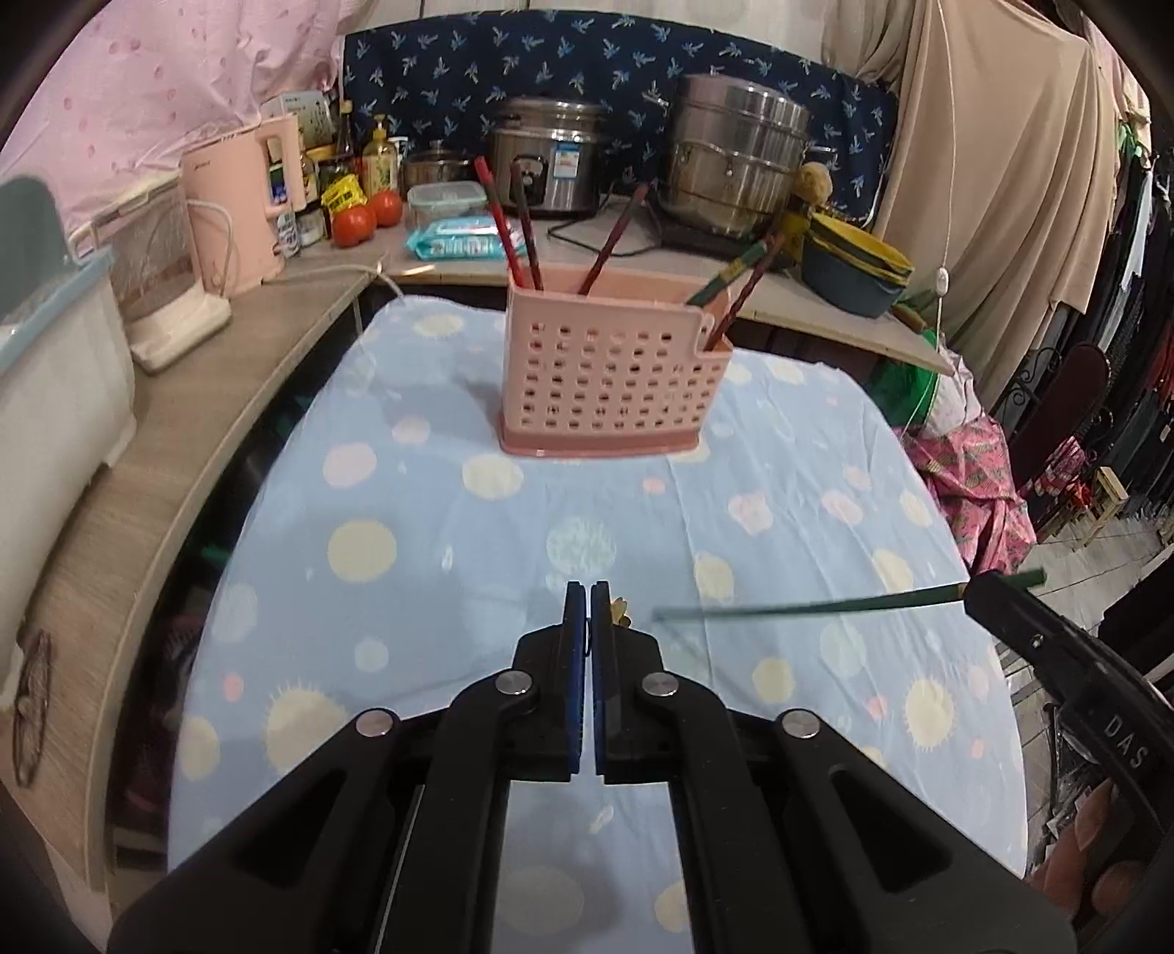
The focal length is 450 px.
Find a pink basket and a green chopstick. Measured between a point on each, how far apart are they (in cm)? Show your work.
Pink basket: at (609, 372), depth ≈ 33.2 cm
Green chopstick: at (687, 614), depth ≈ 29.6 cm
Difference across the image ≈ 18.1 cm
Depth difference = 33.2 − 29.6 = 3.6 cm
Straight-line distance = √(difference across the image² + depth difference²) = √(18.1² + 3.6²) = 18.5 cm
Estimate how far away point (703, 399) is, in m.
0.382
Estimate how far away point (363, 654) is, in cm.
24.1
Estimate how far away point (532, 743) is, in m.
0.067
